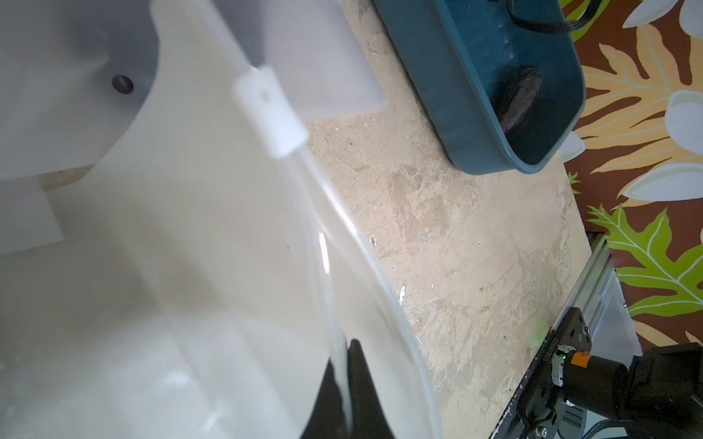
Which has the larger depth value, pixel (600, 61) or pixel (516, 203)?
Pixel (600, 61)
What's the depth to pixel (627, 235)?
46.9 cm
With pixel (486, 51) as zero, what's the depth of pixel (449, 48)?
-13.8 cm
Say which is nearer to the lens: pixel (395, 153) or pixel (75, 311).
Pixel (75, 311)
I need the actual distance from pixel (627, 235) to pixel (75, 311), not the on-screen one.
75.6 cm
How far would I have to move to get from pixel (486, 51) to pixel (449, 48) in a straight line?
19.4 cm
